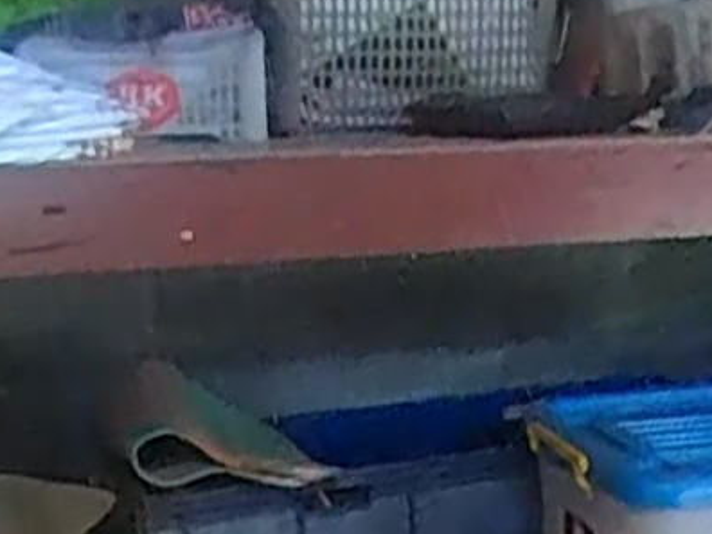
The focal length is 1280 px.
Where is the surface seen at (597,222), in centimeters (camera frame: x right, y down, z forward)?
(25.7, -4.8, 134.6)

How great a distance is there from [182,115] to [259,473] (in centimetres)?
49.8

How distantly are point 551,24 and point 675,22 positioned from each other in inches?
7.79

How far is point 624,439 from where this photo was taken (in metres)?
1.589

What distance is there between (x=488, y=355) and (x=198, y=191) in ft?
3.138

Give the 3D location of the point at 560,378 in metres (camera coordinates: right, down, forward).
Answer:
(0.341, 0.186, 2.128)

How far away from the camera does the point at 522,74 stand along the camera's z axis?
1.653 m

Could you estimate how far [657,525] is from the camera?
1511 millimetres

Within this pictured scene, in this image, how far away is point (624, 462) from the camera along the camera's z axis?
1.549 metres

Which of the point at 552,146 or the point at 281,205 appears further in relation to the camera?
the point at 552,146

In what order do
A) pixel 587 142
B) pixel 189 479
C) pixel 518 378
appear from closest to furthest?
pixel 587 142, pixel 189 479, pixel 518 378

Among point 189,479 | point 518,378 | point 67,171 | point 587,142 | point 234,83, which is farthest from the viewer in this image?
point 518,378

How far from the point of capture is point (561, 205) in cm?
134.2

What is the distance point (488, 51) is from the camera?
5.337 feet

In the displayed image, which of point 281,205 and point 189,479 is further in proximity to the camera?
point 189,479

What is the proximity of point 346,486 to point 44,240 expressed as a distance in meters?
0.682

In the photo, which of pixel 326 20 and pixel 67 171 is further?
pixel 326 20

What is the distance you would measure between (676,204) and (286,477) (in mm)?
663

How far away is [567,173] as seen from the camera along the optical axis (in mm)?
1352

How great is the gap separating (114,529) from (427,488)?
1.519ft

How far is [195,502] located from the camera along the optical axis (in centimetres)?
167.3

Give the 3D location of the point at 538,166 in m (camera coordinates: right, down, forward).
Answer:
(0.196, -0.108, 1.359)

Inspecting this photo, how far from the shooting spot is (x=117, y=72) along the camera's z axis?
1.470 meters
